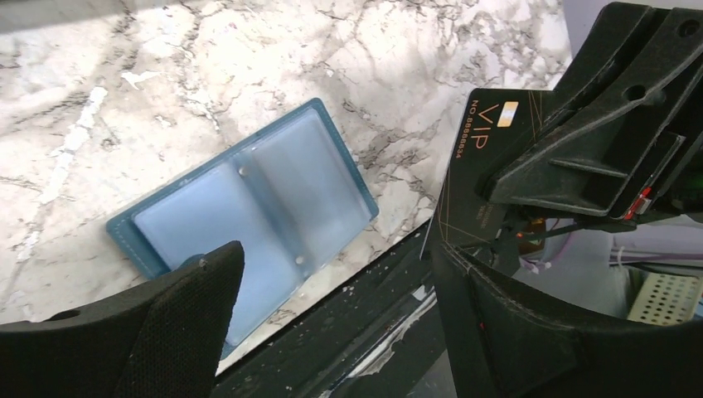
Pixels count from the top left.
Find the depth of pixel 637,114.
The depth is 0.177 metres.
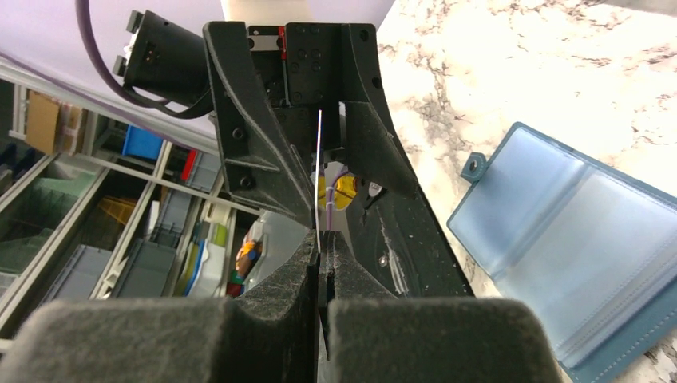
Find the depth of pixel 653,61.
The depth is 0.203 metres.
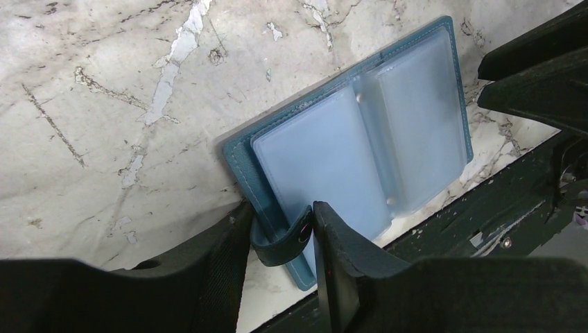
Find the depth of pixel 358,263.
The depth is 0.072 metres.
